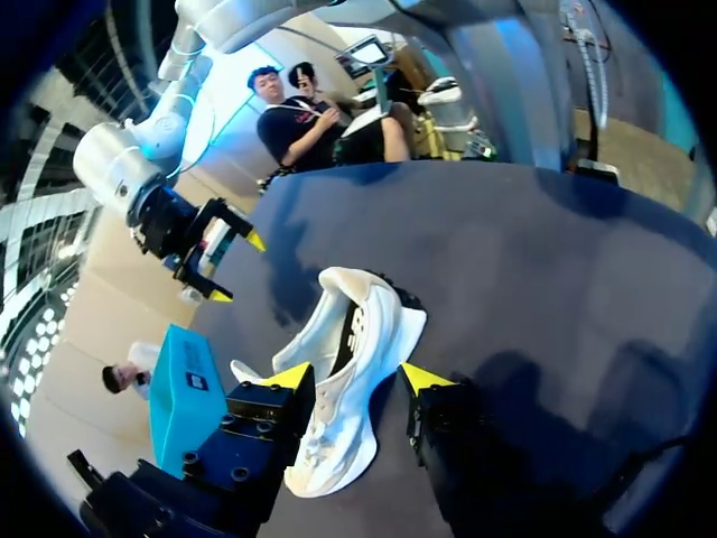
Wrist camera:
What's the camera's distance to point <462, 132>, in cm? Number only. 123.6
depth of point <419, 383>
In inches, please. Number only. 3.6
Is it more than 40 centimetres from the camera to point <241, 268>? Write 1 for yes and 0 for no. 1
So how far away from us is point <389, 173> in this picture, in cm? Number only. 44.8
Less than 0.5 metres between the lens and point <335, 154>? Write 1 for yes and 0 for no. 0
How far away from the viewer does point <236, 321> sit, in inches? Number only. 21.8
